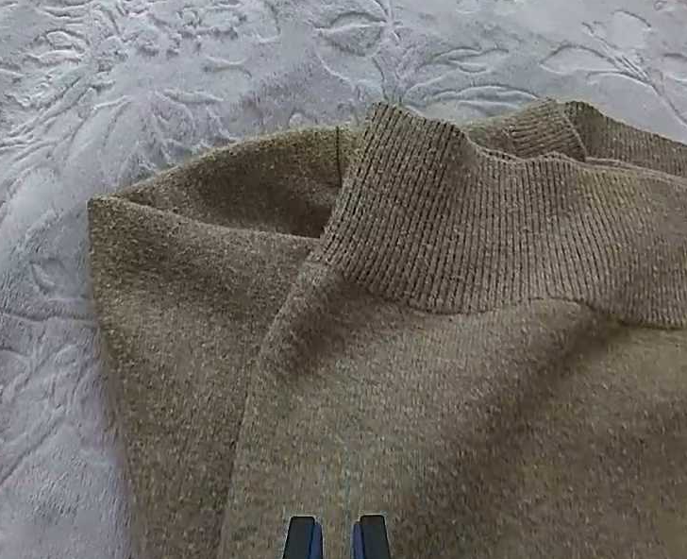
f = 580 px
[request] Estimate how far from the lens point (129,144) is. Report lengths in centimeters. Roughly is fine. Digits only.
[reply] 20
[request] Estimate how far from the lens point (271,383) is. Report lengths in centimeters. Roughly is fine. Digits only.
[reply] 17
[request] Estimate how far from the lens point (583,274) is. Report lengths in centimeters. Roughly is fine. Digits only.
[reply] 20
[request] Estimate how far from the lens point (217,92) is. Report lengths in centimeters. Roughly is fine. Digits only.
[reply] 22
[request] Estimate how far from the lens point (647,530) is. Report lengths in centimeters. Roughly is fine. Digits only.
[reply] 17
[request] Estimate how far from the lens point (262,44) is. Report lengths in centimeters. Roughly is fine. Digits only.
[reply] 23
[request] Say the depth of point (351,39). Report lengths in centimeters. Roughly is fine. Digits only.
[reply] 24
[request] Let me check the distance from point (351,39) to point (262,44). Report lengths in centimeters. Roughly is fine. Digits only.
[reply] 4
